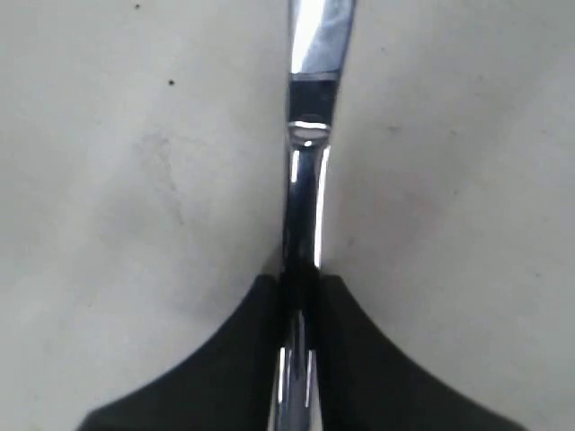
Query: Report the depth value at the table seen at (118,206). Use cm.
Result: Around 11.6 cm.
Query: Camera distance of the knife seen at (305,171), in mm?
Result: Around 110 mm.
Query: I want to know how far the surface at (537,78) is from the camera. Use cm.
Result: Around 10.3 cm.
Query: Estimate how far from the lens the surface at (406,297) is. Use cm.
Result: Around 11.8 cm.
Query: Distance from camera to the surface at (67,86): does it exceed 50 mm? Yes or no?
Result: Yes.
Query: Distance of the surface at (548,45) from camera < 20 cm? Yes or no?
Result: Yes.
